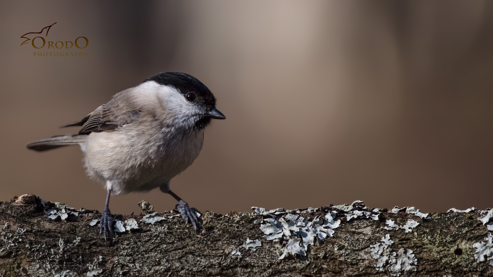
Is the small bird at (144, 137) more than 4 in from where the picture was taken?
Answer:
Yes.
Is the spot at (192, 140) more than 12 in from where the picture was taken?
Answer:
No.
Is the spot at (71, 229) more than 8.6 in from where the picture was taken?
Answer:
No.
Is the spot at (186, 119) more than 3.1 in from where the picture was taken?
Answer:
Yes.
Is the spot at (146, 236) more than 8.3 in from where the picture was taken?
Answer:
No.
